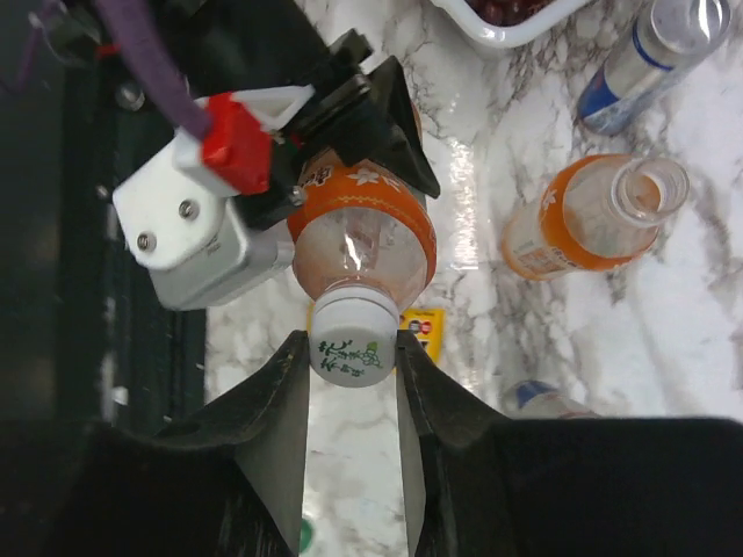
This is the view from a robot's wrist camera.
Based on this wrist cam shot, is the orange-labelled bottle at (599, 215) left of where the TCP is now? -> Nope.
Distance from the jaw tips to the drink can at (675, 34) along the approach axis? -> 20.9 centimeters.
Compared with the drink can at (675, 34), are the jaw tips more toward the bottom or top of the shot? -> Bottom.
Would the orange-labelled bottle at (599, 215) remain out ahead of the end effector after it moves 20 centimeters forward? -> Nope.
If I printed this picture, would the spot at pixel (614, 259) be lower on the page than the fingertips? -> Nope.
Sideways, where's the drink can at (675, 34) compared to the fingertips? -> 19.1 centimeters right.
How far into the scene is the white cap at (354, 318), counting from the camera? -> 13.3 centimeters.
